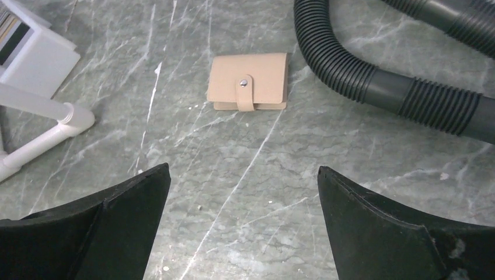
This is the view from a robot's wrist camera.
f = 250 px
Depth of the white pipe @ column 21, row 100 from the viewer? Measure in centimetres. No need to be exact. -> Approximately 31cm.
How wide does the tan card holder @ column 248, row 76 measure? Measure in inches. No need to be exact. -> Approximately 4in.
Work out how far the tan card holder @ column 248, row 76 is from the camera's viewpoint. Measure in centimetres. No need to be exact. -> Approximately 34cm.
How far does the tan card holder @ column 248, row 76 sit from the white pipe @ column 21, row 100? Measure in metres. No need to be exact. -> Approximately 0.29m.
